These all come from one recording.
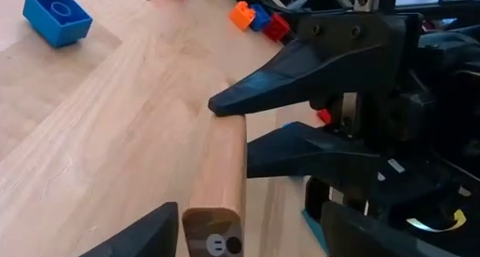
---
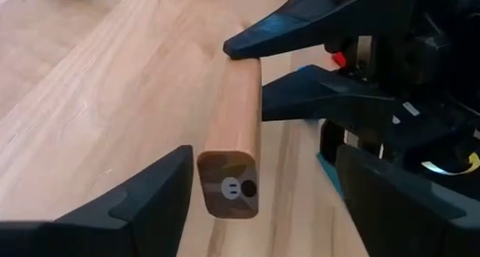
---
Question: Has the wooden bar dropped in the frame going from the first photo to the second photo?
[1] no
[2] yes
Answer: [1]

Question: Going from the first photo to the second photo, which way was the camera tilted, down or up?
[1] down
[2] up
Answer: [1]

